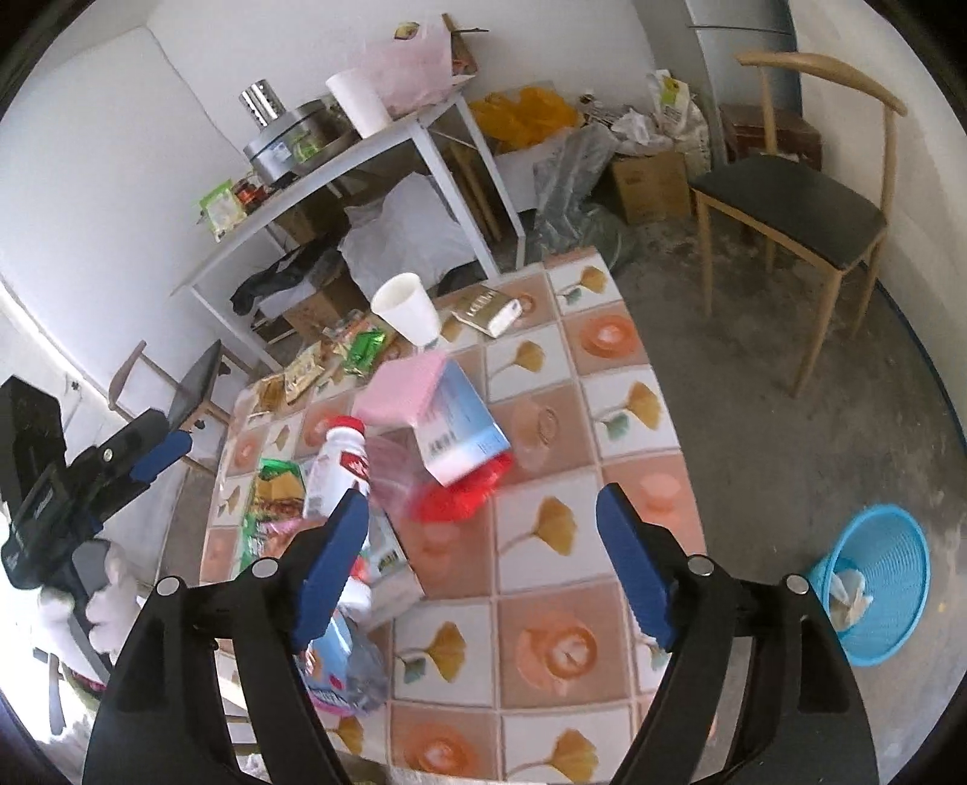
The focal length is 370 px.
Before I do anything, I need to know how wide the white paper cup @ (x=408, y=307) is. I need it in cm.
6 cm

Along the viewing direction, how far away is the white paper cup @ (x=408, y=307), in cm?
44 cm

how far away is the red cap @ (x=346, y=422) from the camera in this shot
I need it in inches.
14 in

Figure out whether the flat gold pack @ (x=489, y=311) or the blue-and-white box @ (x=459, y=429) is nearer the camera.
The blue-and-white box

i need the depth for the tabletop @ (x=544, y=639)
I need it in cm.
23 cm

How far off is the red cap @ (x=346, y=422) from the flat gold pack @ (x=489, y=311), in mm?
214 mm

